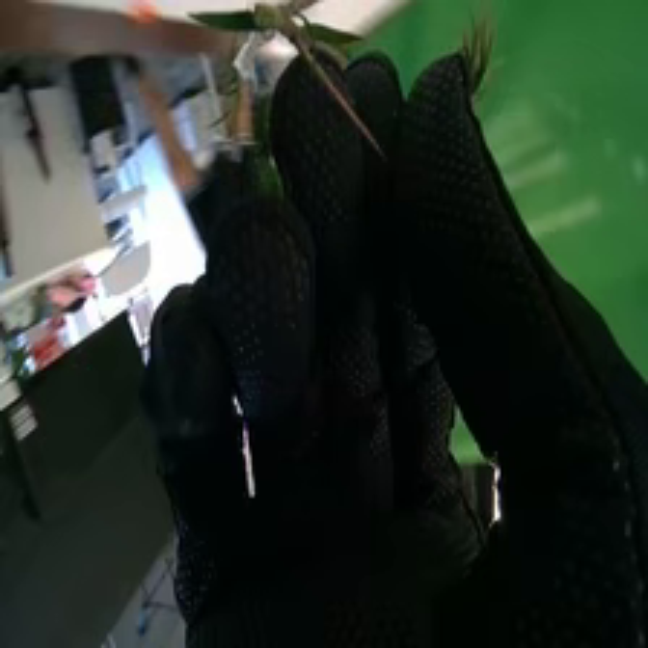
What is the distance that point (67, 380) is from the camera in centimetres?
71.6

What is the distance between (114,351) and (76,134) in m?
1.420

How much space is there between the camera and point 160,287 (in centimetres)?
316.4

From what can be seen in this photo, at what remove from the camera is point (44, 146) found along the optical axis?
1633mm

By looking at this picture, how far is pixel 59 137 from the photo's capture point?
66.80 inches

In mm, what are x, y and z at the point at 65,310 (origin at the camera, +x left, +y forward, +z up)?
(559, 691, 13)

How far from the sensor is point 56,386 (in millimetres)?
697

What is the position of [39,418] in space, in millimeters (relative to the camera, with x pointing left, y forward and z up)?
(591, 664, -111)

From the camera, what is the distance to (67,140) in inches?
67.94

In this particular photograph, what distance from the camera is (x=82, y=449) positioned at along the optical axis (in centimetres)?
71.6

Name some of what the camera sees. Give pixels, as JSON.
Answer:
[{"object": "leafy stem", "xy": [267, 18]}]

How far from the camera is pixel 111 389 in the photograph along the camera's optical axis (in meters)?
0.786
